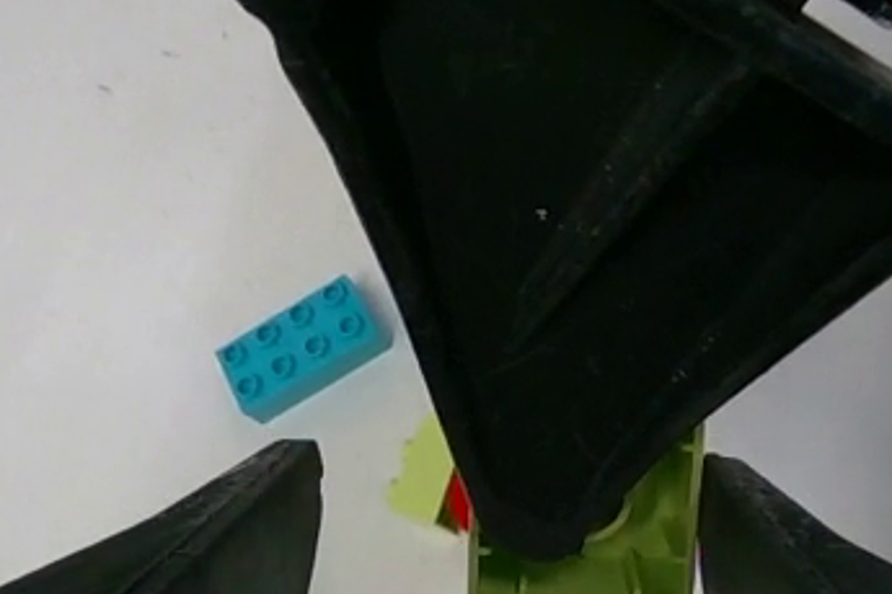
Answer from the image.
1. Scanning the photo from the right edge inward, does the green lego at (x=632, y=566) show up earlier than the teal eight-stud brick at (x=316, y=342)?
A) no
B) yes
B
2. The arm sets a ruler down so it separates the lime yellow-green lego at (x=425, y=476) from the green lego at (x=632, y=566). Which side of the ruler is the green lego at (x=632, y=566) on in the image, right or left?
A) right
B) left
A
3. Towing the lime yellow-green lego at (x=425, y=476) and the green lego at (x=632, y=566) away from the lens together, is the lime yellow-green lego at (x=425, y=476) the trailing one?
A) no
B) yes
A
